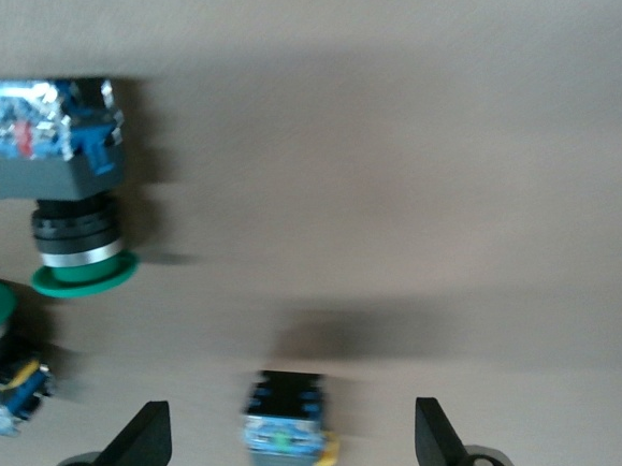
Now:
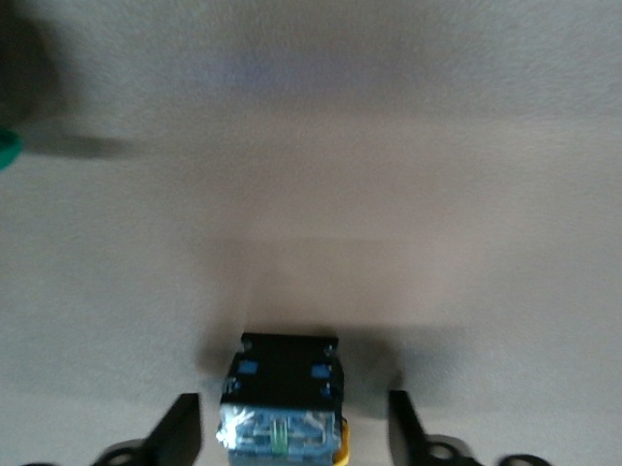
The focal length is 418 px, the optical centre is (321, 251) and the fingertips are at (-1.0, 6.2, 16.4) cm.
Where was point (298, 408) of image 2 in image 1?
[293, 418]
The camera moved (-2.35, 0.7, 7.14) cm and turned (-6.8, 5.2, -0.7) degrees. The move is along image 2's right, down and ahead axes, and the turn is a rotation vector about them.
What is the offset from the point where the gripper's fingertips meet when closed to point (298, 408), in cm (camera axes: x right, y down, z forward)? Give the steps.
Same point in image 1: (293, 418)
Lens distortion: small
With the camera's turn undone = (293, 418) rotated by (6.8, -5.2, 0.7) degrees = (255, 364)
Disparity in y = 364 - 408 = -44 px
Pixels from centre = 364 - 251 = 113 px
Depth = (focal length · move down - pixels from centre · move ahead) / disparity = (418 · 0.7 - 113 · 7.14) / (-44) = (292.6 - 806.82) / (-44) = -514.22 / (-44) = 11.7 cm
Right of the camera = (x - centre x) · depth / focal length = (298 - 321) · 11.7 / 418 = -0.6 cm
Down from the camera = (y - centre y) · depth / focal length = (408 - 251) · 11.7 / 418 = 4.4 cm
From the fingertips = (right, down, depth) - fingertips = (-0.6, 4.4, 11.7) - (-1.0, 6.2, 16.4) = (0.4, -1.8, -4.7) cm
Would closing now pinch that exact spot? no
